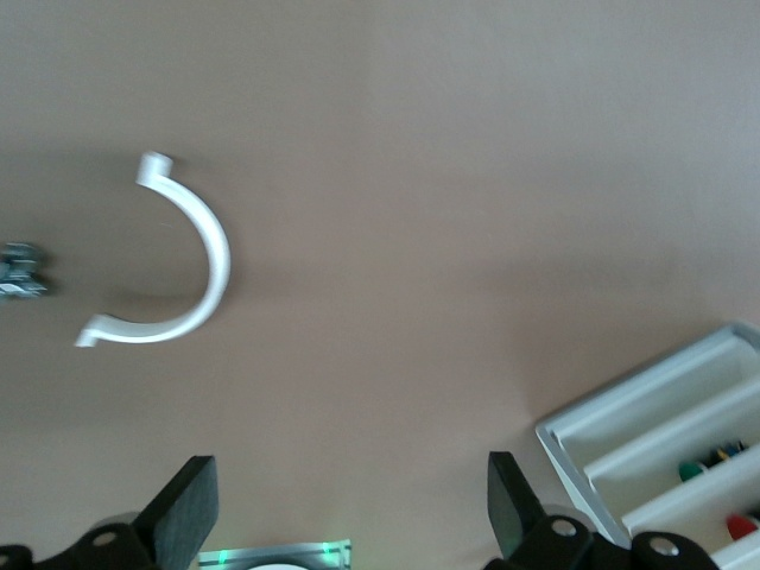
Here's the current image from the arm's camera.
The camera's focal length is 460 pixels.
how far r the fingers from the white curved plastic strip at (x=107, y=327)
A rough figure will do.
14 in

